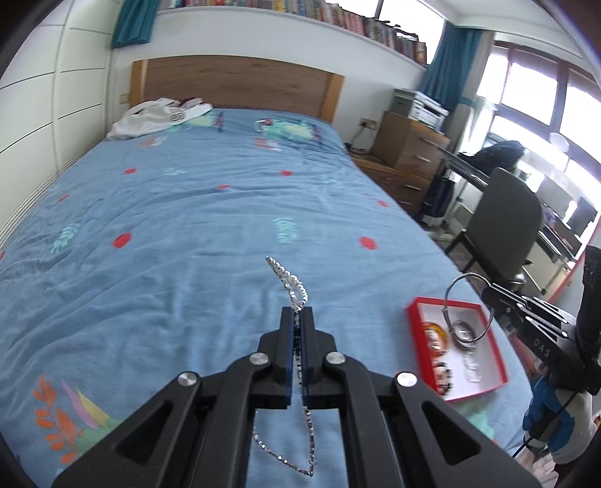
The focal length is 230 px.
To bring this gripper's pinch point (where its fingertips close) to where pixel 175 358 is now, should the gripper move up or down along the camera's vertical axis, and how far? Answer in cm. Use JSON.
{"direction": "down", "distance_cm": 10.0}

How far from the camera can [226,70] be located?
1149mm

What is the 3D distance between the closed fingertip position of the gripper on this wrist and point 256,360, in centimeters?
5.7

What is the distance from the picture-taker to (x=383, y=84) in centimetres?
143.7

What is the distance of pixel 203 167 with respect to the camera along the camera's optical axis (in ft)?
2.187

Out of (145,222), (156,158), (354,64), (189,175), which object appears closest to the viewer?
(145,222)

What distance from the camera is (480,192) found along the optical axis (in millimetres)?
1380

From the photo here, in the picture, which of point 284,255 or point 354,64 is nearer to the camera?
point 284,255

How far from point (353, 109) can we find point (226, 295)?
1.827m

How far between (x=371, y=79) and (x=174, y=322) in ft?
6.636

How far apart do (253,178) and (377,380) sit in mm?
682

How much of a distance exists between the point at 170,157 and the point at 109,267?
561 millimetres

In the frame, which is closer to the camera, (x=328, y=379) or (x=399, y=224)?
(x=328, y=379)

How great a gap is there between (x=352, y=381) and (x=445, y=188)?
1.867m

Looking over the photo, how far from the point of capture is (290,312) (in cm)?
11.4

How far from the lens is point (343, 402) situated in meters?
0.063

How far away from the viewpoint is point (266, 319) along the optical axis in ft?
1.067

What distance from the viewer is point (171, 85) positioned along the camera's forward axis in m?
1.103

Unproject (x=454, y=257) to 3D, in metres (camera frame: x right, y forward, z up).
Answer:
(1.329, 1.622, -0.037)

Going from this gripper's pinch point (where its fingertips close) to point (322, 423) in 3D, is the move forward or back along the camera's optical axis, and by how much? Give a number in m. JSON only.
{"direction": "forward", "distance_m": 0.091}

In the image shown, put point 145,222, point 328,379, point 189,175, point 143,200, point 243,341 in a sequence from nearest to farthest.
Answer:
1. point 328,379
2. point 243,341
3. point 145,222
4. point 143,200
5. point 189,175

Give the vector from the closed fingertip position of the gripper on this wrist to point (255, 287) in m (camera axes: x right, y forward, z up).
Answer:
(-0.067, 0.231, -0.021)

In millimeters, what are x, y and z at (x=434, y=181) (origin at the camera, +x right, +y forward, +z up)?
(1051, 1483, 551)

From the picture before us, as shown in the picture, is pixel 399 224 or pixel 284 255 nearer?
pixel 284 255

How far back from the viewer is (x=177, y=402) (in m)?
0.052

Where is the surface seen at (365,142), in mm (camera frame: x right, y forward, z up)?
(599, 1795, 968)

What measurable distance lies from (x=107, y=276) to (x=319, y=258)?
39.8 centimetres
